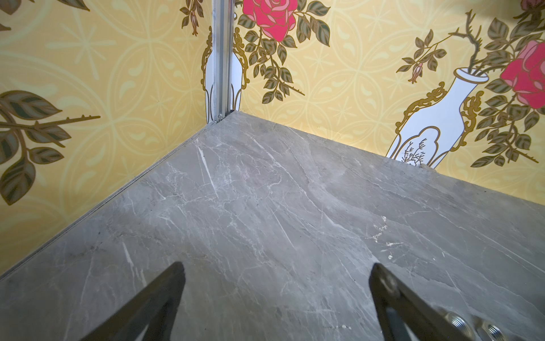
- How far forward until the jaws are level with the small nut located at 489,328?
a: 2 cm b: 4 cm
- b: 4 cm
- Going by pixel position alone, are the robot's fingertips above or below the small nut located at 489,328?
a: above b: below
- a: above
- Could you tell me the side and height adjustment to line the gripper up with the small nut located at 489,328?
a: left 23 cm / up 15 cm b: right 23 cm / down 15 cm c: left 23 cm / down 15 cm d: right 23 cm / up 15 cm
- b: right 23 cm / down 15 cm
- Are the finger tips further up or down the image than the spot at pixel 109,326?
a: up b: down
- a: up
